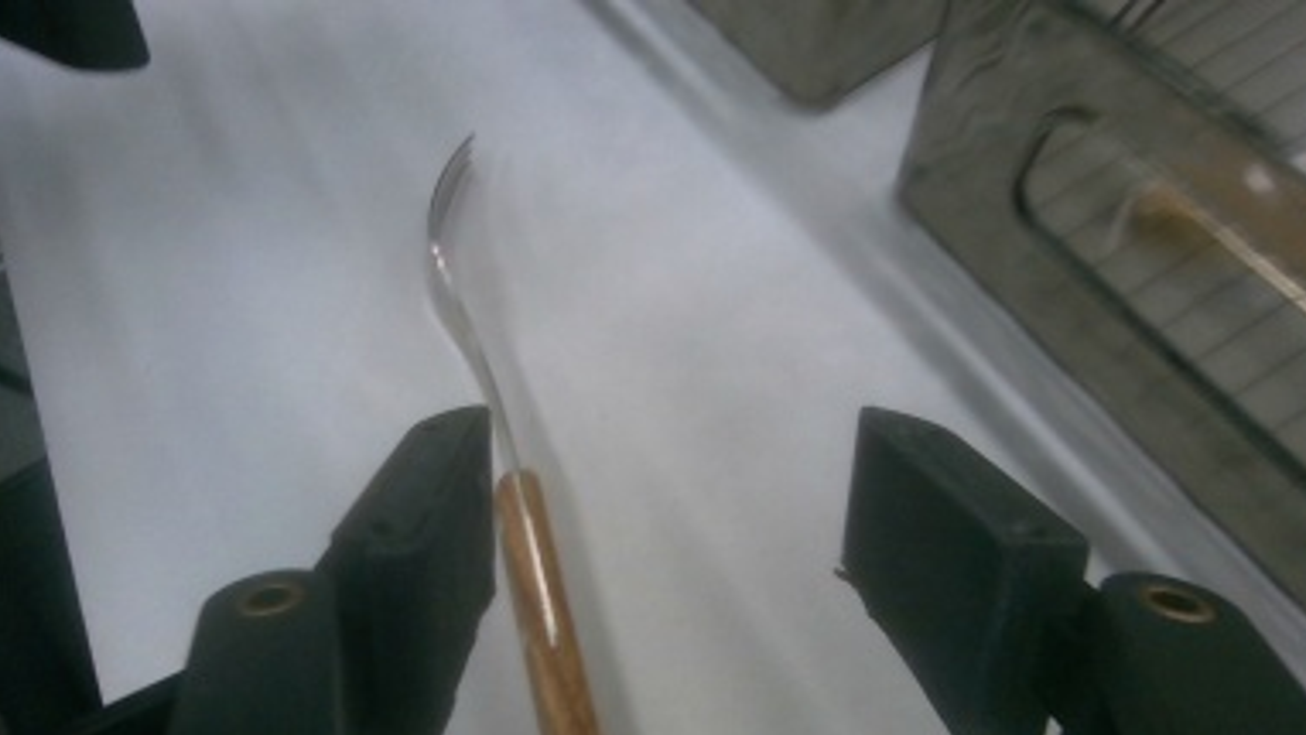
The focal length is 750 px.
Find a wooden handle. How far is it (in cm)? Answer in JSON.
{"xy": [538, 586], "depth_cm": 17.0}
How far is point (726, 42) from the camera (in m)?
0.23
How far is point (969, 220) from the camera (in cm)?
17.2
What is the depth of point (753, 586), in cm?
16.8
